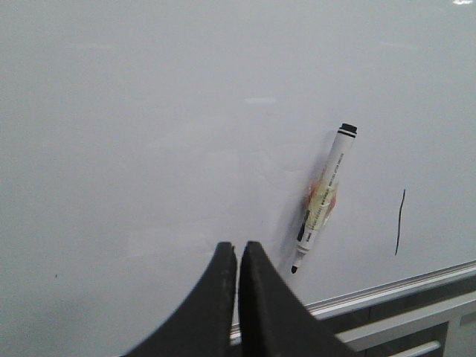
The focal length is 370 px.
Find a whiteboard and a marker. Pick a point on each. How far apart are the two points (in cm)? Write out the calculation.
Whiteboard: at (169, 126), depth ≈ 27.3 cm
Marker: at (320, 207), depth ≈ 33.0 cm
Gap across the image ≈ 14.2 cm
Depth gap = 33.0 − 27.3 = 5.7 cm
Straight-line distance = √(gap across the image² + depth gap²) = √(14.2² + 5.7²) = 15.3 cm
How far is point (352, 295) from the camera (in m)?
0.383
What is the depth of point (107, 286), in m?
0.288
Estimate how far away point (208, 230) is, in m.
0.306
